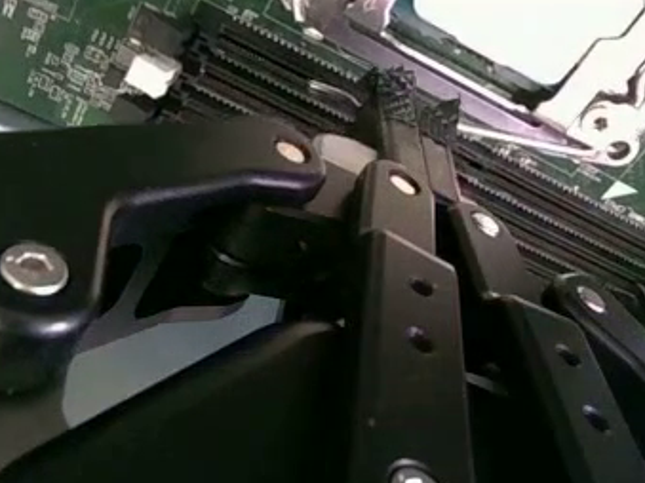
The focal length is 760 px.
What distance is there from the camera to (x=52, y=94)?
177 millimetres

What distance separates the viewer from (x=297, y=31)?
16.4cm

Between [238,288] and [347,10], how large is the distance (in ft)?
0.24

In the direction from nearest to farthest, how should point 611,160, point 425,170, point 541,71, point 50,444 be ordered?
point 50,444 → point 425,170 → point 541,71 → point 611,160

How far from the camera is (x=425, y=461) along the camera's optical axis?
6.8cm

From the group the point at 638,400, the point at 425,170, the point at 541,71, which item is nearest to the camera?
the point at 638,400

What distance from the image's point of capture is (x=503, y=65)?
163mm

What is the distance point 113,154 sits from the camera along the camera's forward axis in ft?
0.30

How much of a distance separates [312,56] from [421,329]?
0.323 ft

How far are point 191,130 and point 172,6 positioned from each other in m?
0.07

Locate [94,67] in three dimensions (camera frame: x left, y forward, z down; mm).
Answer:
(53, 172, -40)

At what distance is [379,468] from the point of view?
6.5 centimetres

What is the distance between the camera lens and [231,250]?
10.7cm

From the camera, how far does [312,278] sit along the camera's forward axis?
0.12 meters

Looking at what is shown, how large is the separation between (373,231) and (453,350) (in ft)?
0.07

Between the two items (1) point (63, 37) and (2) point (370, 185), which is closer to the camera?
(2) point (370, 185)

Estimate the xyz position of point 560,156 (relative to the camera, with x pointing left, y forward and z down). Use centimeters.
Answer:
(-5.8, 18.2, -2.1)

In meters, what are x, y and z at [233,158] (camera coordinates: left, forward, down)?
(0.012, 0.103, -0.011)

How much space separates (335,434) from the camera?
0.07 metres

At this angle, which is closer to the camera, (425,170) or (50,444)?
(50,444)

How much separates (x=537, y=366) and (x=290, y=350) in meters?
0.03

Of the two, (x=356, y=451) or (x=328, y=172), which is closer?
(x=356, y=451)

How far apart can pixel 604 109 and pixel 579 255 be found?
0.05m
